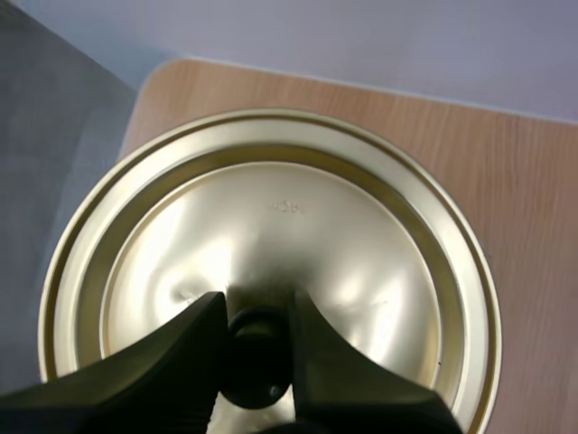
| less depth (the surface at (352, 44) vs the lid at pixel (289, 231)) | The lid at pixel (289, 231) |
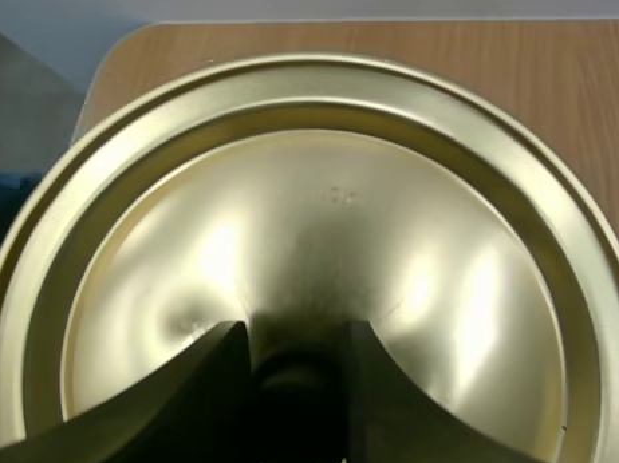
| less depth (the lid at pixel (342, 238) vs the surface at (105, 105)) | The lid at pixel (342, 238) |
